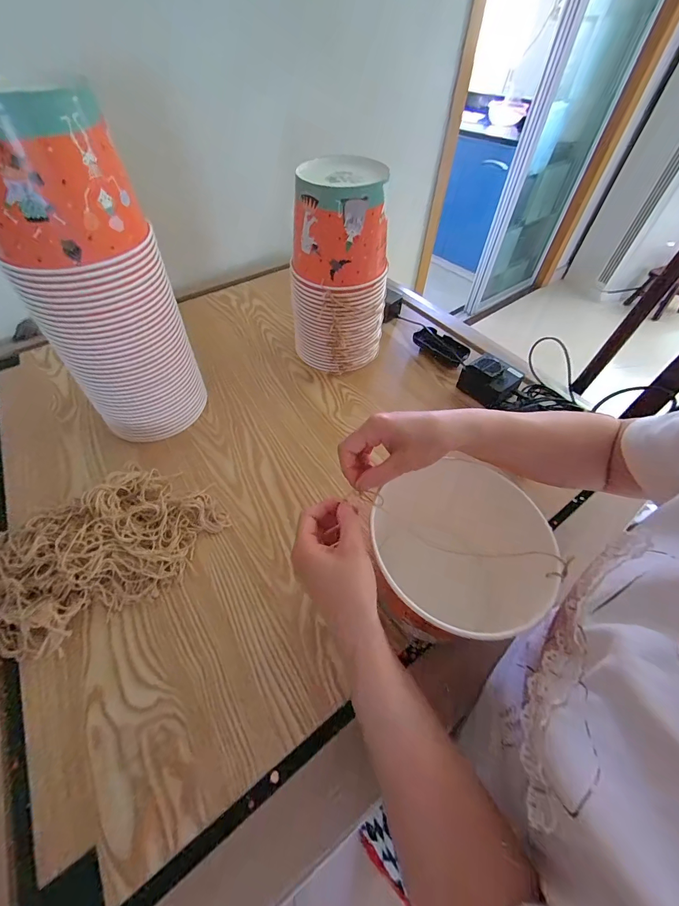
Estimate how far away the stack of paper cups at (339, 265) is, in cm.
58.5
